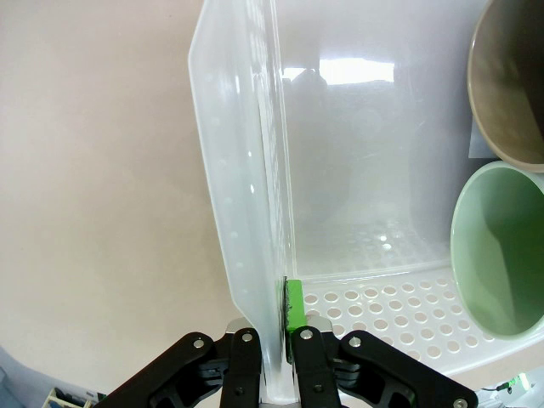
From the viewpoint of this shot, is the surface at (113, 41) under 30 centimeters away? yes
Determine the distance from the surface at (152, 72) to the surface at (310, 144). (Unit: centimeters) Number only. 9.6
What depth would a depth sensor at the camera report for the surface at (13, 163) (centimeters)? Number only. 16.7
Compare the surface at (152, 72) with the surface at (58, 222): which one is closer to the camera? surface at (152, 72)
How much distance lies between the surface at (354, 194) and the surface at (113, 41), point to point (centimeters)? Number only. 16.7
